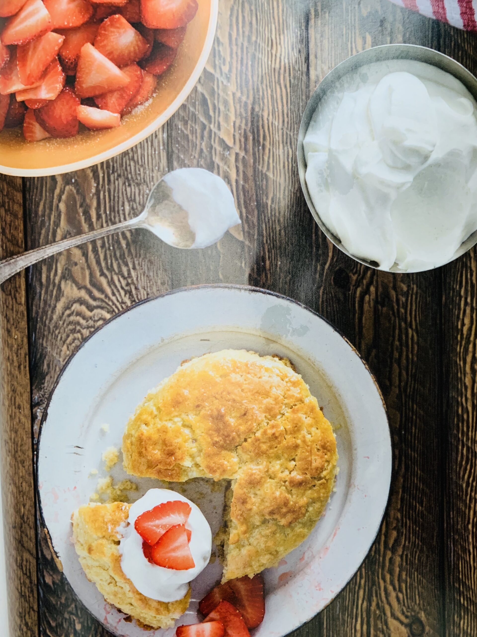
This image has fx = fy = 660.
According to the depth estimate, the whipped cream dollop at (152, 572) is 16 in from the camera.
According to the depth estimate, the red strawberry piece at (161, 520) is 17 in from the camera.
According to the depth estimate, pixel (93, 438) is 18 in from the camera.
